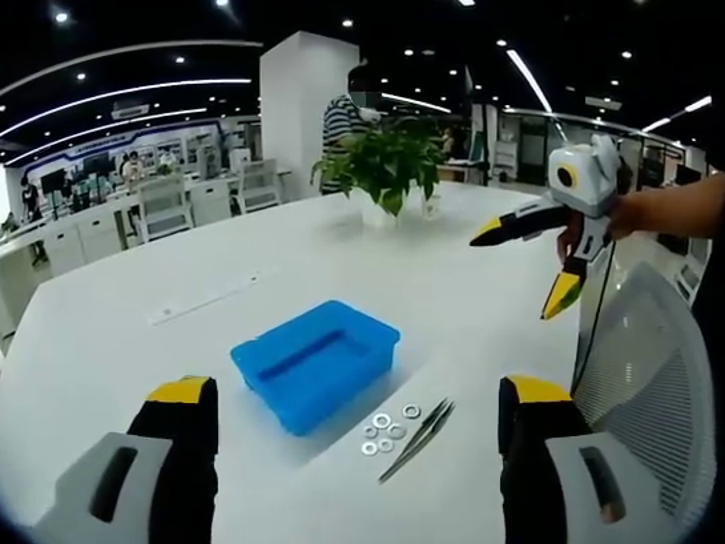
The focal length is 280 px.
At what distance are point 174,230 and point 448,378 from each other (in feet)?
8.189

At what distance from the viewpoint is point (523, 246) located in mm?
716

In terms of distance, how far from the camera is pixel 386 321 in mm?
438

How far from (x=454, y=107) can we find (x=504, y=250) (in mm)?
5320

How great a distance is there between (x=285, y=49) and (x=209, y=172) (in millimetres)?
1834

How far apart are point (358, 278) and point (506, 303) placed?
29.2 cm

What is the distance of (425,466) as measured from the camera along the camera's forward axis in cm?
21.5

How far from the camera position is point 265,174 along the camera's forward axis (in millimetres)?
2732

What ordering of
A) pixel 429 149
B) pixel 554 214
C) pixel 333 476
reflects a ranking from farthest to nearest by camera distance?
pixel 429 149 → pixel 554 214 → pixel 333 476

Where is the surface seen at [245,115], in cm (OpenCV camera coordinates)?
(-256.5, -340.6, 507.7)

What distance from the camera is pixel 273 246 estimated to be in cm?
74.3

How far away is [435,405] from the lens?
285 millimetres

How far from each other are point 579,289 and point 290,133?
3.443 meters

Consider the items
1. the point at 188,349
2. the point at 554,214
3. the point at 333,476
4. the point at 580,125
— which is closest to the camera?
the point at 333,476

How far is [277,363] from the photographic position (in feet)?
1.118

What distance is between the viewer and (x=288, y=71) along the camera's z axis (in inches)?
107.18

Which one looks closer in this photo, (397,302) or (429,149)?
(397,302)

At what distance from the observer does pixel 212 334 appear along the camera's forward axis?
0.395 m

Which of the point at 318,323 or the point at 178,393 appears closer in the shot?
the point at 178,393

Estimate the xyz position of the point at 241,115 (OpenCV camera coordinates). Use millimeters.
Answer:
(-2661, -3415, 5065)

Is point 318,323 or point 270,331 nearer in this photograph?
point 270,331

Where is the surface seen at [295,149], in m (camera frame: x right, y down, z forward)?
(-0.792, -1.452, 3.062)

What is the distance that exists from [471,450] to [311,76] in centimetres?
363.9
